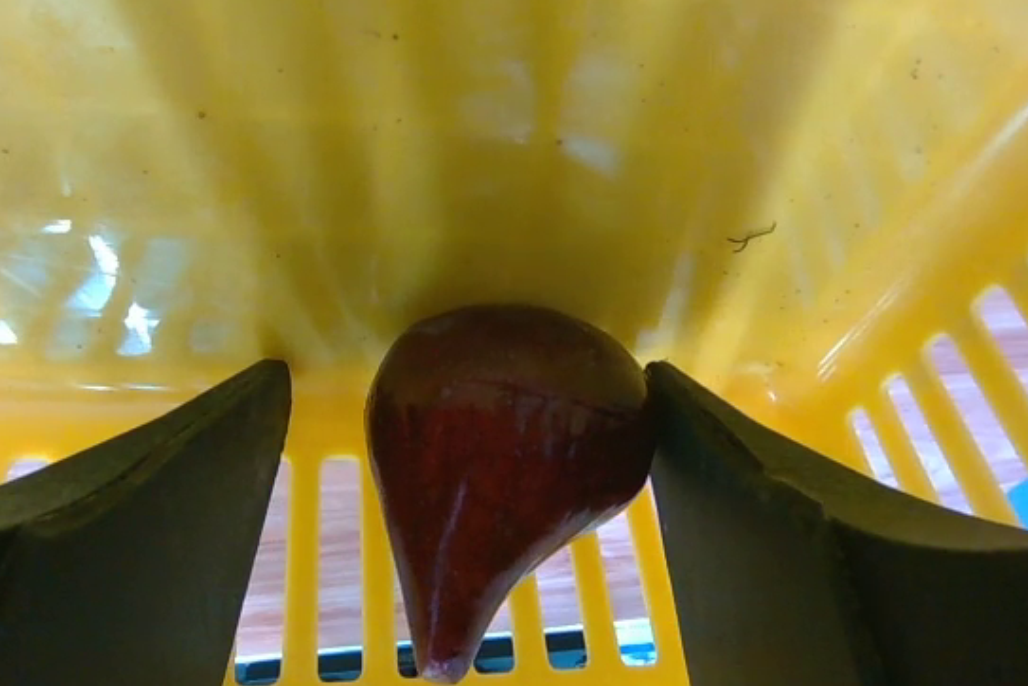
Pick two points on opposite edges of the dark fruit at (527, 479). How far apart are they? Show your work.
True span ≈ 4.7 cm
Opposite edges: (384, 512), (651, 451)
Apparent span = √((651 - 384)² + (512 - 451)²) = 274 px
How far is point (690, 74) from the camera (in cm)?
9.9
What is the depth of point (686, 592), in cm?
11.6
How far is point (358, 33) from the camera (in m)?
0.090
